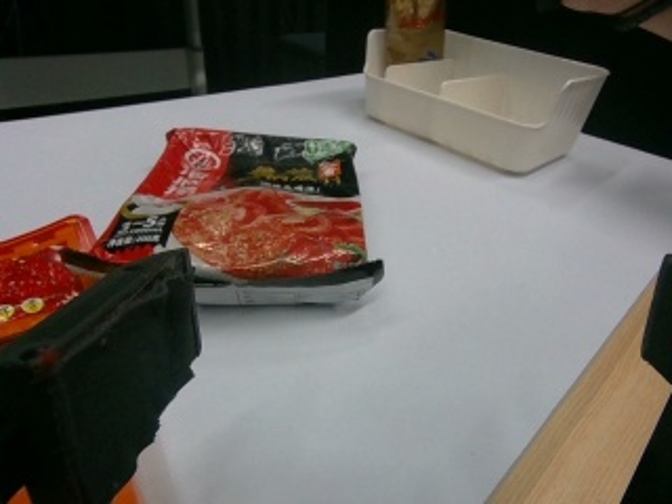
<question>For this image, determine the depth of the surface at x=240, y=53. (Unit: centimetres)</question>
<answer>The surface at x=240, y=53 sits about 242.0 cm away.</answer>
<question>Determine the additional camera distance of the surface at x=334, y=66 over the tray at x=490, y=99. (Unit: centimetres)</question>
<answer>I'd say 107.7 cm.</answer>
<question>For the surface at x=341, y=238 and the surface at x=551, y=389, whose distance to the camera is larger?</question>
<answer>The surface at x=341, y=238, by depth.</answer>
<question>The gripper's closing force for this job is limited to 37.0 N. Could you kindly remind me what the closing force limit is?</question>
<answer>37.0 N</answer>
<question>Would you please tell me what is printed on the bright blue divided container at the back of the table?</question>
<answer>That container is actually off-white, not blue.</answer>
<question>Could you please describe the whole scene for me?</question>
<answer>A red and black food packet with Asian characters lies on a white tabletop, next to a partly visible orange-red package on the left. An off-white divided container stands towards the back with a brownish item in or behind it. Dark gripper fingers show at the left and right edges, and a strip of light wood is at the lower right.</answer>
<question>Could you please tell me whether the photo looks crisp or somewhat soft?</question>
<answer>Somewhat soft and grainy.</answer>
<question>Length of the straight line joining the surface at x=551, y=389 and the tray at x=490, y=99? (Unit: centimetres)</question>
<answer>They're about 39.1 cm apart.</answer>
